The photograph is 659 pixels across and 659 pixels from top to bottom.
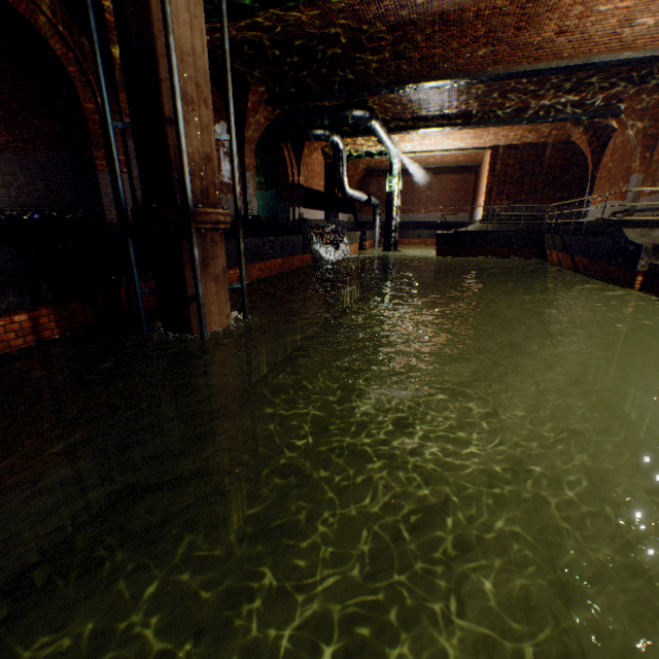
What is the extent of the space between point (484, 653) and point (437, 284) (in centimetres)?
1595

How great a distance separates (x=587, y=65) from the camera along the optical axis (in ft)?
27.8

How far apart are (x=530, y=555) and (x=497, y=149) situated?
1881 centimetres

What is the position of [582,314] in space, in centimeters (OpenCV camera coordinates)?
(851, -50, 1109)

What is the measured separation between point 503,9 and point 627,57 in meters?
3.79

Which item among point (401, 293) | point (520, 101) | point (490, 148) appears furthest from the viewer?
point (401, 293)

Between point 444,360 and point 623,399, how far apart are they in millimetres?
6542

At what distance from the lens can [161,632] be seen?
455 cm

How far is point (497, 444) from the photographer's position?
28.7ft

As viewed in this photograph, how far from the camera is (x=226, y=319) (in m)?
5.11

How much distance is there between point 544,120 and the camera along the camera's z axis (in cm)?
1296

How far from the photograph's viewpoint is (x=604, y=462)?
24.2 feet

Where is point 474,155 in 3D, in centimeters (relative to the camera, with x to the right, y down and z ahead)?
(937, -1124, 2134)

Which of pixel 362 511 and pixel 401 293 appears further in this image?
pixel 401 293

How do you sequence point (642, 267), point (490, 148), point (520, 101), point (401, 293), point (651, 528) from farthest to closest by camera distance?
point (401, 293) → point (490, 148) → point (520, 101) → point (642, 267) → point (651, 528)

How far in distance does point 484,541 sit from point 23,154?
1418 centimetres

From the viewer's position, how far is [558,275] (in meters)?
13.7

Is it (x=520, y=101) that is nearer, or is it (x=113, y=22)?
(x=113, y=22)

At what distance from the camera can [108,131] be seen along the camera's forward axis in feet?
13.6

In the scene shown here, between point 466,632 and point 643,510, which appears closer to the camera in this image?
point 466,632

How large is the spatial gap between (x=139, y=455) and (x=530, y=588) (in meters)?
7.27

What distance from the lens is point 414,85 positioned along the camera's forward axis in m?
9.77

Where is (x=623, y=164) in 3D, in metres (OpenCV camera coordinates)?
(12.45, -7.00, 13.95)
